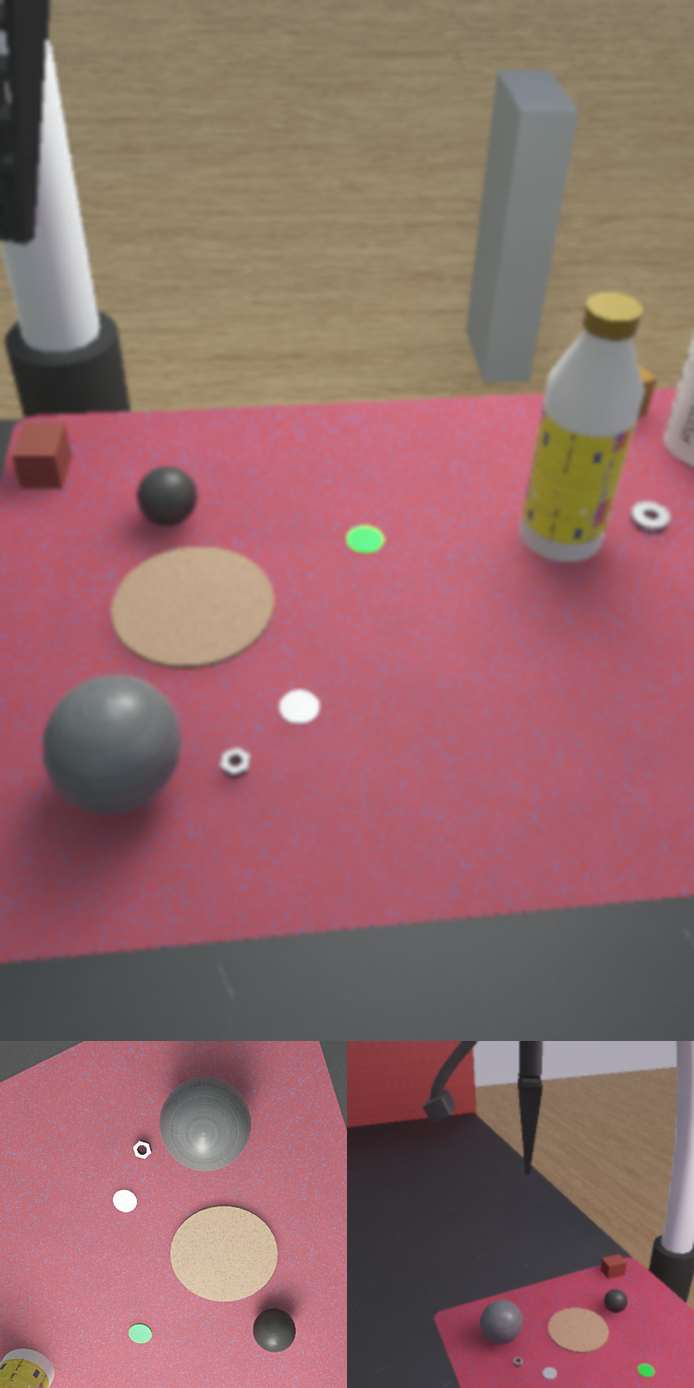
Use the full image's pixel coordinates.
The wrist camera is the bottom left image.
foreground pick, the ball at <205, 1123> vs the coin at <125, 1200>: The ball.
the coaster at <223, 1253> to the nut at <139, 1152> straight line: 5 in.
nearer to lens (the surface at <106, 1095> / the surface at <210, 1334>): The surface at <106, 1095>.
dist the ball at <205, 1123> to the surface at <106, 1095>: 4 in.
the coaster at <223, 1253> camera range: 15 in.
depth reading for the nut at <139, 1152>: 14 in.
